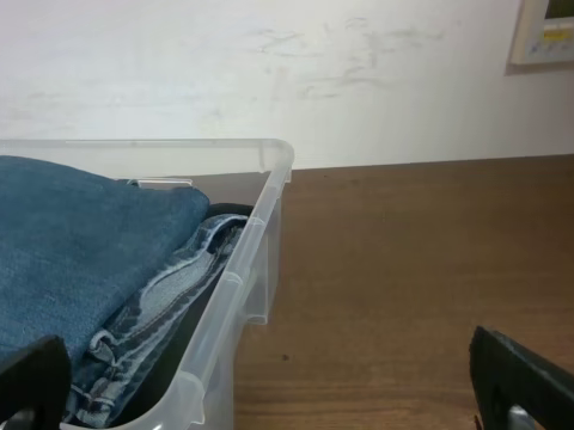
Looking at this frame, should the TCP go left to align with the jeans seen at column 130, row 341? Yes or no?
Yes.
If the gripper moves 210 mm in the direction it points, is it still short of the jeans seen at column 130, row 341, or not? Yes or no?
No.
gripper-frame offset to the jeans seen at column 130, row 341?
Left by 65 mm; down by 75 mm; forward by 86 mm.
